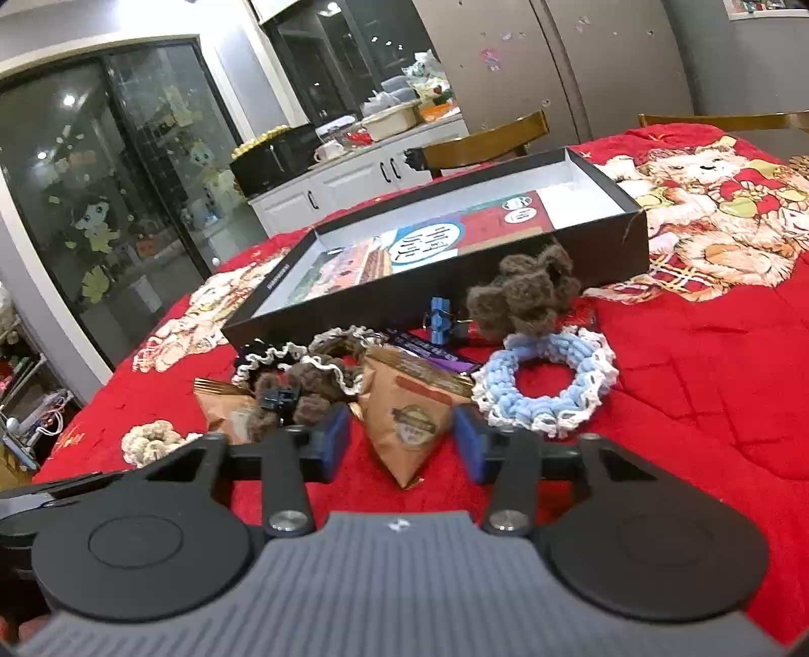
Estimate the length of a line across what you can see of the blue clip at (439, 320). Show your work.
True size ≈ 2.6 cm
Edges: (438, 344), (442, 297)
Apparent size = sqrt((442 - 438)^2 + (344 - 297)^2) = 47 px
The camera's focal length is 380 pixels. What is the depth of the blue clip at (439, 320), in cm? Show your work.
Distance from the camera = focal length * true size / apparent size = 380 * 2.6 / 47 = 21.0 cm
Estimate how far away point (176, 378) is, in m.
0.351
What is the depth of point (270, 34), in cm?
180.2
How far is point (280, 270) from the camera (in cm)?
38.2
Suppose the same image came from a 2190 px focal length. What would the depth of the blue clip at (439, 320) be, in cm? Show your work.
Distance from the camera = focal length * true size / apparent size = 2190 * 2.6 / 47 = 121.1 cm
